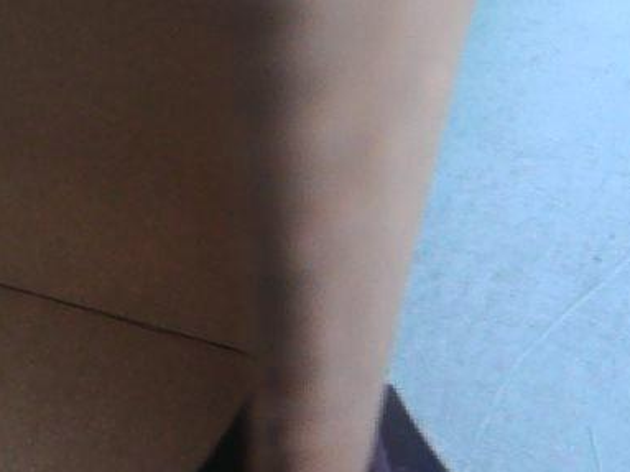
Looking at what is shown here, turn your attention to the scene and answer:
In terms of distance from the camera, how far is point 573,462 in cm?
21.0

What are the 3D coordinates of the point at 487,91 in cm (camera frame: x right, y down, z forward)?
(5.9, -4.9, 27.7)

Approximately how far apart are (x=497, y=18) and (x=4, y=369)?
20.4cm

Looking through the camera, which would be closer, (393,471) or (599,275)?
(393,471)

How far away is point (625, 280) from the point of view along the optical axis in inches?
9.41

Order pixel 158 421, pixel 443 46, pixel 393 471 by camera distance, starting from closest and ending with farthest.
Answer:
pixel 393 471, pixel 158 421, pixel 443 46

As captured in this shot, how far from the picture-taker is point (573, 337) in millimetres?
228

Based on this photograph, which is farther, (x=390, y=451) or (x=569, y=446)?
(x=569, y=446)

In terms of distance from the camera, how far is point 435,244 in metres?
0.24

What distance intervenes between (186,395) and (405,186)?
9.5 cm

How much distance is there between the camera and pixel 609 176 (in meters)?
0.26

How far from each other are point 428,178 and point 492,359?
0.208 feet

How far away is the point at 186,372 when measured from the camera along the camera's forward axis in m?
0.22

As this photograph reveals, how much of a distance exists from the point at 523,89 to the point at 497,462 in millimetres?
130

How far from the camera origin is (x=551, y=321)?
0.23 m

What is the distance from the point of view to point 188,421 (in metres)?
0.21

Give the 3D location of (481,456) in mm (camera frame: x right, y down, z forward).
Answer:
(43, 56, 210)

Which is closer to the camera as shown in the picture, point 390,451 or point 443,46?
point 390,451

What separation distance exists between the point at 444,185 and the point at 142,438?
0.389 feet

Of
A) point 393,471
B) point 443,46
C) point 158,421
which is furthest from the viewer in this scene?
point 443,46

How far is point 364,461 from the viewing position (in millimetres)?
95

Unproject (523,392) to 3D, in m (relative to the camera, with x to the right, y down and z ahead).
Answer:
(0.056, 0.042, 0.219)
